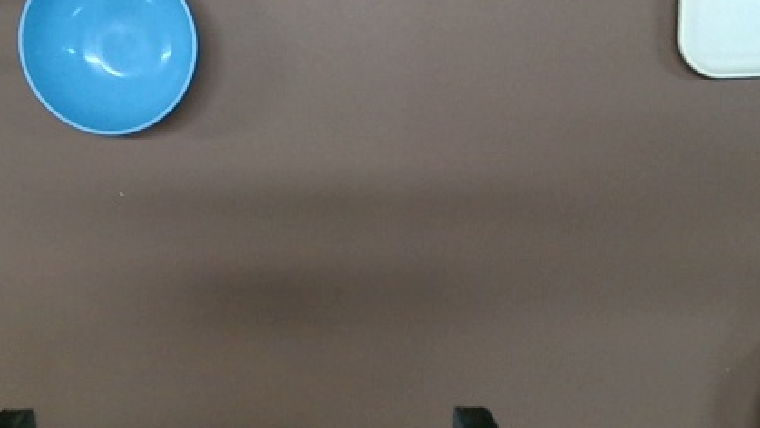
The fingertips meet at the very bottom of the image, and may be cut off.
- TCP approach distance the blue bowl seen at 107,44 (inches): 16.0
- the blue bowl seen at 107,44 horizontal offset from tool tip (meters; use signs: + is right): -0.138
